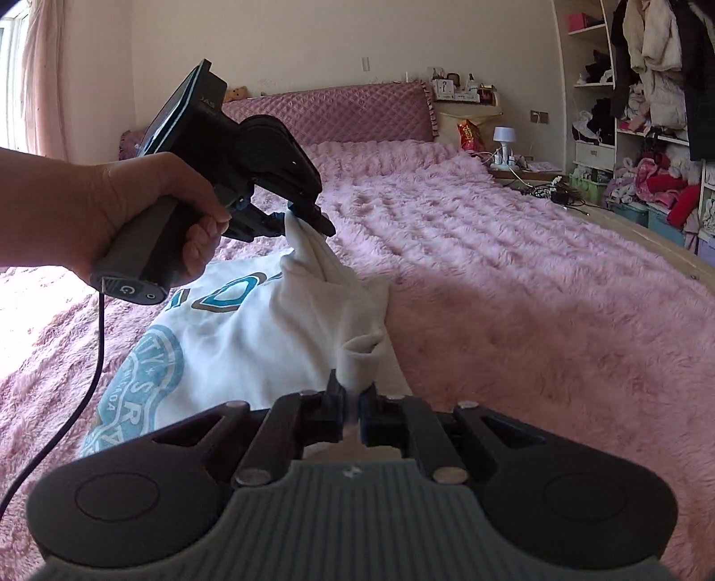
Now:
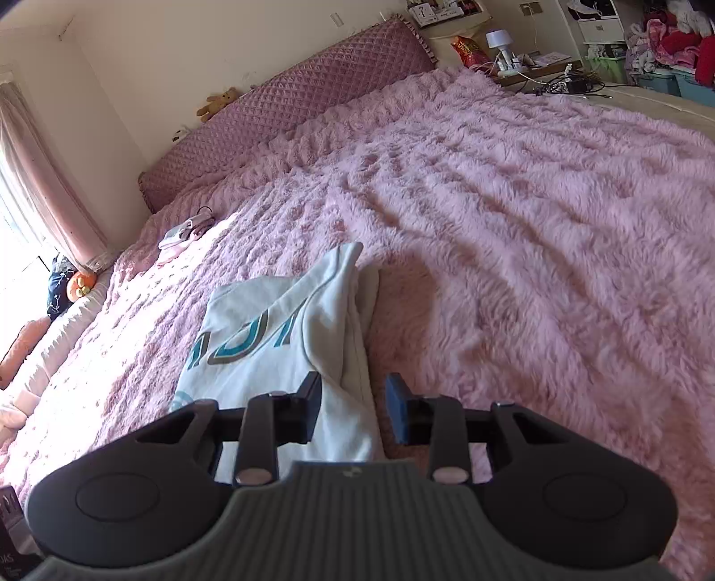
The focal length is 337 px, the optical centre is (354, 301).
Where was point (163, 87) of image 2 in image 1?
[184, 58]
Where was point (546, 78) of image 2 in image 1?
[533, 182]
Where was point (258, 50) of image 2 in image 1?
[284, 62]
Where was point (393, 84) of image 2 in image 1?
[391, 142]
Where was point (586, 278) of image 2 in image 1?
[570, 329]
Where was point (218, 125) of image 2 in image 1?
hidden
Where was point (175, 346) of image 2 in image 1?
hidden
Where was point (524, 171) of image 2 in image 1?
[517, 248]
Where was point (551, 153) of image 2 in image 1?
[539, 240]
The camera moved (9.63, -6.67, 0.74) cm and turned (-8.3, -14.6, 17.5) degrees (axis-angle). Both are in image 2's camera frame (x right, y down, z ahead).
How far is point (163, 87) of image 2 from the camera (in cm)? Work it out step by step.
Same point in image 1: (184, 58)
Lens distortion: too large to triangulate
Estimated depth: about 179.5 cm
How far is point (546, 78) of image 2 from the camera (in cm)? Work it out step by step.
Same point in image 1: (533, 182)
Lens distortion: too large to triangulate
Estimated depth: about 89.5 cm
